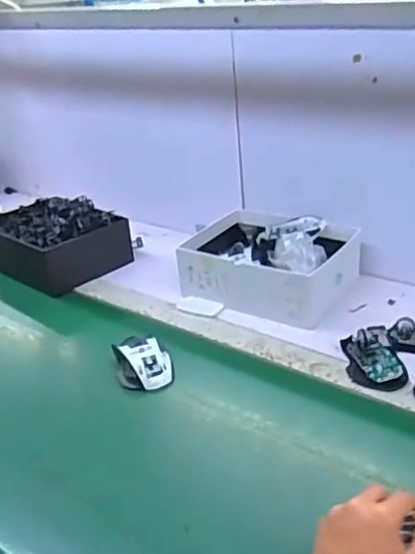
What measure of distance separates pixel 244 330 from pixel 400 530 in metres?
0.429

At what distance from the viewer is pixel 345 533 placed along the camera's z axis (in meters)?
0.450

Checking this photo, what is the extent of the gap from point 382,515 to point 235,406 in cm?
28.5

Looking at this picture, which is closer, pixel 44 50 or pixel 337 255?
pixel 337 255

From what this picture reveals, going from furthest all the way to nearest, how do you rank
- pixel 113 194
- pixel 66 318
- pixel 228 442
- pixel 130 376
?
pixel 113 194 → pixel 66 318 → pixel 130 376 → pixel 228 442

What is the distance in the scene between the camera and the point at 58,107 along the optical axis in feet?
4.966

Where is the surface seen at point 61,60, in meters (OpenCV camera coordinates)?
(-0.342, -0.505, 1.452)

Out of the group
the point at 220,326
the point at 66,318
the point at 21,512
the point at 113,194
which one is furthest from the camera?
the point at 113,194

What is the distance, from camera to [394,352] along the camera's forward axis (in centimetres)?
76.7

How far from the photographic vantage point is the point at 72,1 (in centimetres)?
149.7

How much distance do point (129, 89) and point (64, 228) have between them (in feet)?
1.902

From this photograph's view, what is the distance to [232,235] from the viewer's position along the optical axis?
40.50 inches

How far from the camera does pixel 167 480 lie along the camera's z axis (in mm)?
638

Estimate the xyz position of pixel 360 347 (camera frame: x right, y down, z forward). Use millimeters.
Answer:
(206, 96, 770)

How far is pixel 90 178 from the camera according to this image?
1.591m

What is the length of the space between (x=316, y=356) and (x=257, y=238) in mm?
266

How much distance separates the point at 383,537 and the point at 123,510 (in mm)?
286

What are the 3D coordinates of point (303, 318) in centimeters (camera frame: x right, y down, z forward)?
(13.9, 6.1, 83.0)

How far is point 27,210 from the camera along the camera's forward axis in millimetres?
1153

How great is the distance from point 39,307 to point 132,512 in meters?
0.488

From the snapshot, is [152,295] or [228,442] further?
[152,295]

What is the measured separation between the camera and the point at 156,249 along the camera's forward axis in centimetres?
115.1

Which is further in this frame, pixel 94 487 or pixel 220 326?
pixel 220 326
